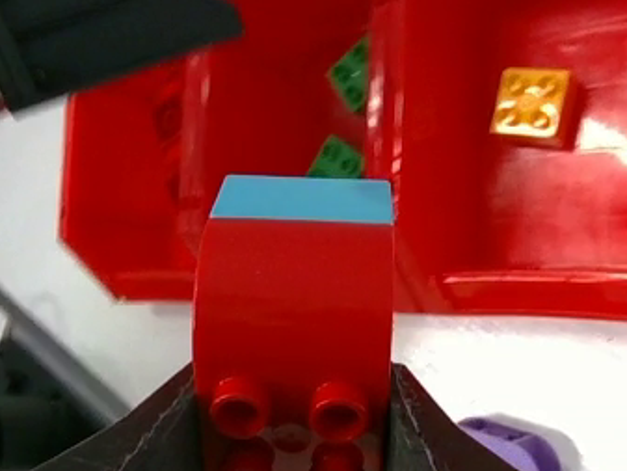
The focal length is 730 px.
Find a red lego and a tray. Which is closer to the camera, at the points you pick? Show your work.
Red lego: pixel (291, 347), depth: about 11.9 cm
Tray: pixel (533, 244), depth: about 36.3 cm
Compare the depths: 11.9 < 36.3
Answer: red lego
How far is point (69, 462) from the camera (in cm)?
9.2
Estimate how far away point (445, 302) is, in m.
0.350
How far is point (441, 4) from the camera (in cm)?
34.5
